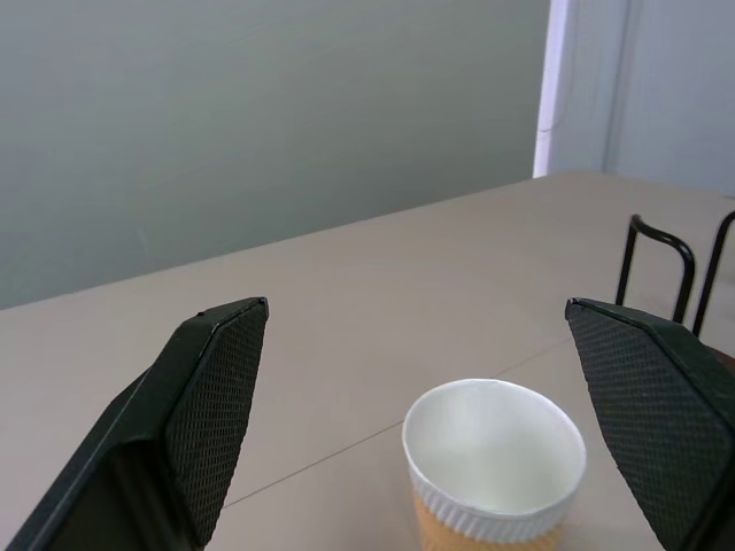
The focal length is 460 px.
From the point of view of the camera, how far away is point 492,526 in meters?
0.15

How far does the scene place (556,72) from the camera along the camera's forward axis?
0.91 m

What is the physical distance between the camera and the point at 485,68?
0.84 m

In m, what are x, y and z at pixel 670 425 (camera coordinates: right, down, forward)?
(0.046, 0.023, 0.068)

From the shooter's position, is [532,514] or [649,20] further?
[649,20]

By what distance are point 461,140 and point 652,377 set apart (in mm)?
849

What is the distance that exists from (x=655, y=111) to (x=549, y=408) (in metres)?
0.90

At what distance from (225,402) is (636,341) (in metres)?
0.07

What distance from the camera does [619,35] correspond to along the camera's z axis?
0.86 m

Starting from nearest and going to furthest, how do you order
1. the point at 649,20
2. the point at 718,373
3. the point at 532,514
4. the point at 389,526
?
the point at 718,373
the point at 532,514
the point at 389,526
the point at 649,20

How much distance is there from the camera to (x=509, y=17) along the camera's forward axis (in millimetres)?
836

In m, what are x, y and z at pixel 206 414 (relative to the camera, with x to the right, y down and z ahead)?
(-0.024, 0.021, 0.068)

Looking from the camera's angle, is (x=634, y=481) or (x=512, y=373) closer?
(x=634, y=481)

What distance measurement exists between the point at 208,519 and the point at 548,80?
1.04 m

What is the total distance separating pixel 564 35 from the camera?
2.913 ft

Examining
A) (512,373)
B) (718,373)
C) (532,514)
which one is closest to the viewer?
(718,373)

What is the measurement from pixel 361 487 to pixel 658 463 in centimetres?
20.9

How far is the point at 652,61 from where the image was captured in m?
0.84

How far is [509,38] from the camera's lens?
2.788 feet

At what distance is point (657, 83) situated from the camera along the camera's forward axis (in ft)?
2.75

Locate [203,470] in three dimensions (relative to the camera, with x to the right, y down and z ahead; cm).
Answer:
(-2.5, 2.9, 6.8)

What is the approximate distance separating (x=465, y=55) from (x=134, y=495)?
90.2 centimetres

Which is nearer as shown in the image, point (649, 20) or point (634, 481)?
point (634, 481)
